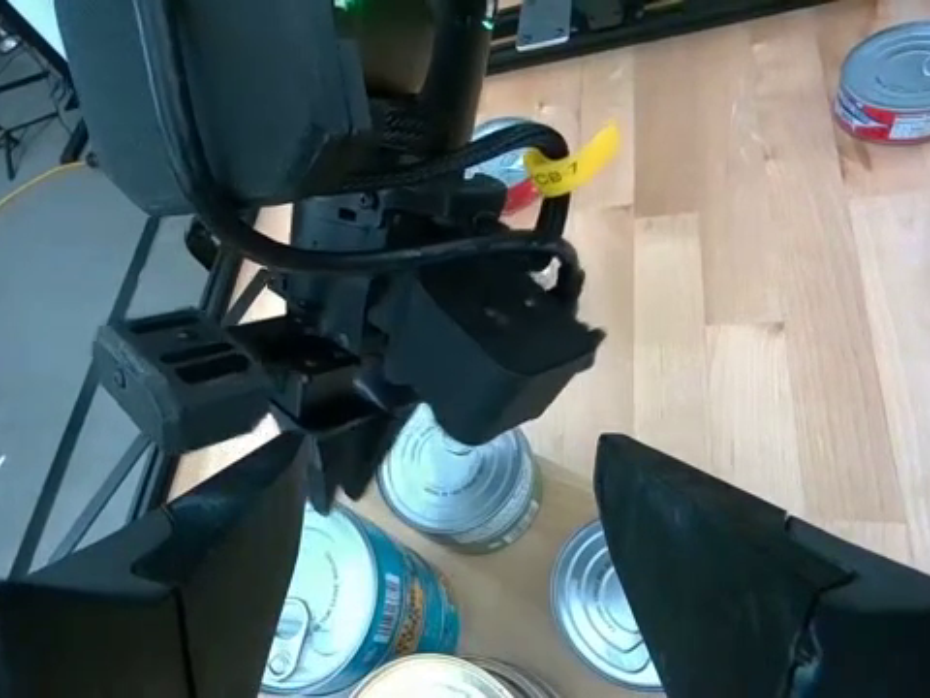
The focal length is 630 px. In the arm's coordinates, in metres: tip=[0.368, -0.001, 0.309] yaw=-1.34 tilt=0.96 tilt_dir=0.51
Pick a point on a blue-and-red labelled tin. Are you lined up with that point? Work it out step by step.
Blue-and-red labelled tin: at (367, 613)
Spot straight below the gripper: (611, 644)
Error right in the picture ≈ -0.088 m
Error up in the picture ≈ 0.006 m
Picture right, in the arm's axes = (cos(yaw), sin(yaw)) = (cos(-1.34), sin(-1.34)) = (0.229, -0.973)
Picture up, in the arm's axes = (-sin(yaw), cos(yaw)) = (0.973, 0.229)
Move = error right * picture right + error up * picture up = -0.088 * (0.229, -0.973) + 0.006 * (0.973, 0.229) = (-0.014, 0.087) m
Goal = tip + move = (0.368, -0.001) + (-0.014, 0.087) = (0.354, 0.086) m
Length of the move = sqrt((-0.014)^2 + 0.087^2) = 0.088 m
Lined up (within 0.02 m)? 0.088 >= 0.02, so no
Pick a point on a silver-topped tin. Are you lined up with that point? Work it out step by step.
Silver-topped tin: at (595, 621)
Spot straight below the gripper: (611, 644)
Error right in the picture ≈ -0.006 m
Error up in the picture ≈ 0.012 m
Picture right, in the arm's axes = (cos(yaw), sin(yaw)) = (cos(-1.34), sin(-1.34)) = (0.229, -0.973)
Picture up, in the arm's axes = (-sin(yaw), cos(yaw)) = (0.973, 0.229)
Move = error right * picture right + error up * picture up = -0.006 * (0.229, -0.973) + 0.012 * (0.973, 0.229) = (0.010, 0.009) m
Goal = tip + move = (0.368, -0.001) + (0.010, 0.009) = (0.378, 0.008) m
Length of the move = sqrt(0.010^2 + 0.009^2) = 0.013 m
Lined up (within 0.02 m)? 0.013 < 0.02, so yes
